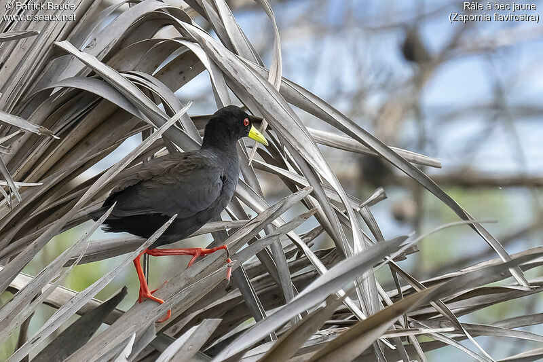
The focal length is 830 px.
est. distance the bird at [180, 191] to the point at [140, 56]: 16.2 cm
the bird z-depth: 79.7 cm
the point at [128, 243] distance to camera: 80.6 cm
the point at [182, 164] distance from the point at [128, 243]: 9.3 cm
